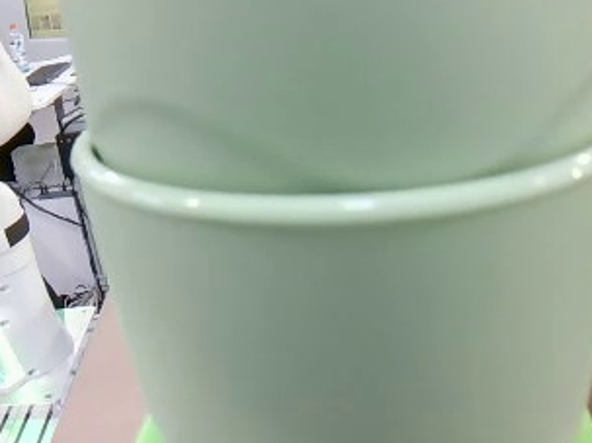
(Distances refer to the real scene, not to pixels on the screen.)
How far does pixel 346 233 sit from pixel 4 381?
88.7 centimetres

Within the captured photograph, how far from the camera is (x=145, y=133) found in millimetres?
71

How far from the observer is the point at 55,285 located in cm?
236.4

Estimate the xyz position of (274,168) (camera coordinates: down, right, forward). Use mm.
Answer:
(-5, -2, 67)

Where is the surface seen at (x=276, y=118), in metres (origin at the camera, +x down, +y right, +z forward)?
(-0.010, -0.002, 0.065)

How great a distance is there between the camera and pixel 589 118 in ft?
0.23

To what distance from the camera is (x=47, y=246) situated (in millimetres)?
2353

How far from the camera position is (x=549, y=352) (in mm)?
78

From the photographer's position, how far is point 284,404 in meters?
0.08

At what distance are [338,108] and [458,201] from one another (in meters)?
0.01

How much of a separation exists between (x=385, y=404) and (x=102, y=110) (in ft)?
0.15

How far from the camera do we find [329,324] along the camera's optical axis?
0.230 ft

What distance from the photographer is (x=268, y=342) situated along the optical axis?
0.07 metres

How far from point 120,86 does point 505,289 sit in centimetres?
4.5

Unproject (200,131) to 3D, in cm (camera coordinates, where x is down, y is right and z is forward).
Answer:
(-0.9, -0.9, 6.8)

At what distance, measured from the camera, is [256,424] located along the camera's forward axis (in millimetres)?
80
